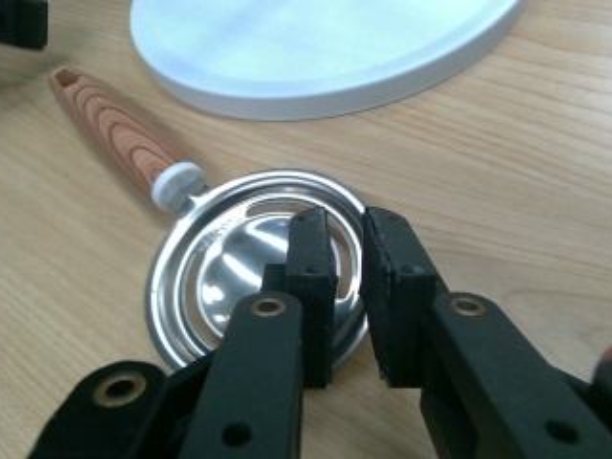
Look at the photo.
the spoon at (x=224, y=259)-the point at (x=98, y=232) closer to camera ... The spoon at (x=224, y=259).
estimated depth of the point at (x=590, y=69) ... 6 in.
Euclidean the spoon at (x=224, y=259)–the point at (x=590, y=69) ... 6 in.
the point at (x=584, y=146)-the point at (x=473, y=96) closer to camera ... The point at (x=584, y=146).
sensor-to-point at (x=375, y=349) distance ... 3 in.
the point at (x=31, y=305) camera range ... 6 in.
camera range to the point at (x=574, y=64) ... 6 in.
